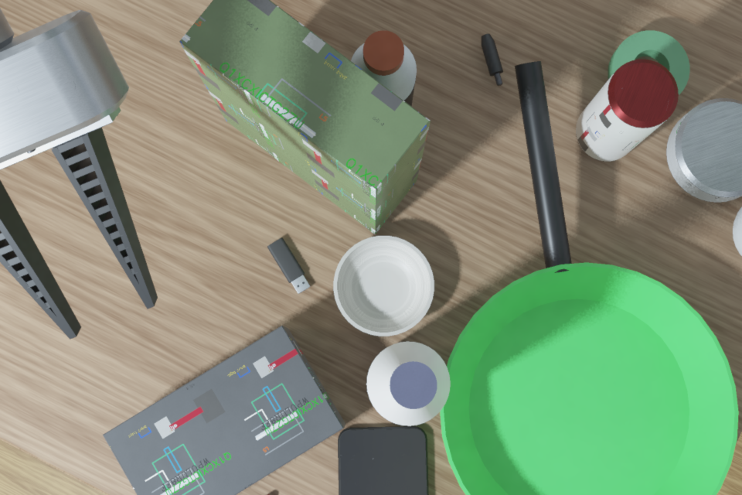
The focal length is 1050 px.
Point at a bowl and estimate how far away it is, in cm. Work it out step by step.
Position in the image: (383, 285)
Opposite edges: (384, 236), (384, 336)
Size in pixels = 336 - 236 = 100 px
Physical size ≈ 8.4 cm
Distance from the camera = focal length * physical size / size in pixels = 1050 * 8.4 / 100 = 88.2 cm
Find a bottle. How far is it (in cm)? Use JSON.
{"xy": [408, 384], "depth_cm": 66.2}
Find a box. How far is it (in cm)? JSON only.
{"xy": [308, 106], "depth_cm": 69.1}
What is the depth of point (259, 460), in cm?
82.4
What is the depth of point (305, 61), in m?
0.694
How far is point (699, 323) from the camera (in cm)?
85.3
